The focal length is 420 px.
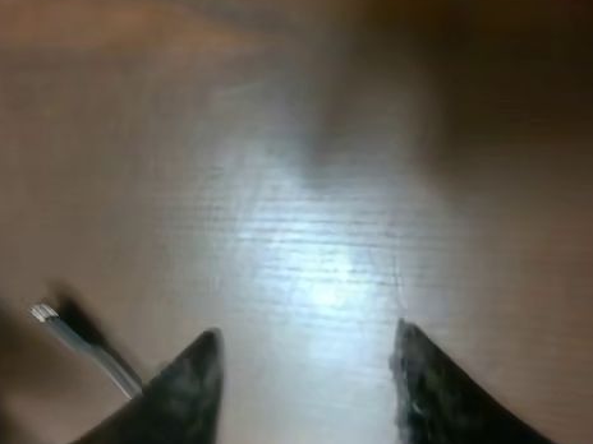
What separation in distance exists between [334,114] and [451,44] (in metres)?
0.034

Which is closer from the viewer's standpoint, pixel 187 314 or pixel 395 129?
pixel 395 129

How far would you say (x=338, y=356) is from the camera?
6.23 inches

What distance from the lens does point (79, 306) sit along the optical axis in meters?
0.174

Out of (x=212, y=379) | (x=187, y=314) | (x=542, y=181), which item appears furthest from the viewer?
(x=187, y=314)

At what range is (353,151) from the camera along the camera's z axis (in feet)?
0.393

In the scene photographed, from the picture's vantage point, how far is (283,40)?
109 mm

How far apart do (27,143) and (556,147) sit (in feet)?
0.537

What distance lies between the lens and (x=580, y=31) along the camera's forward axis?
0.314 ft

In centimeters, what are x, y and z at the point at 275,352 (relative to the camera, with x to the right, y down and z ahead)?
(-0.8, 5.2, 16.4)

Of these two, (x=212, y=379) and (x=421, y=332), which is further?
(x=421, y=332)

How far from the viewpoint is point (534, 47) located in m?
0.099

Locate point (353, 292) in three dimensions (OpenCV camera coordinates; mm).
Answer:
(20, 24, 143)

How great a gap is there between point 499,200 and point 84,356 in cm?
18.2

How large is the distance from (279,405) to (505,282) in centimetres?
10.6

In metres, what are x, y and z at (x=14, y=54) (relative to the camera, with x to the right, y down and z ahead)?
(-0.086, -0.051, 0.127)

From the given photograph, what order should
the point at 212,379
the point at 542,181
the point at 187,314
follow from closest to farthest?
the point at 212,379 → the point at 542,181 → the point at 187,314

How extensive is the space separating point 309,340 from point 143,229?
0.073 meters

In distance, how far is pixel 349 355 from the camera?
15.7 centimetres

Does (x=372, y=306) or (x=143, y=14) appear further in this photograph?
(x=372, y=306)

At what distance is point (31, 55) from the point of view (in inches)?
4.95

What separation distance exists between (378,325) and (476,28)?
0.098 meters

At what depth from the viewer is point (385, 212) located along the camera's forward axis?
4.99 inches
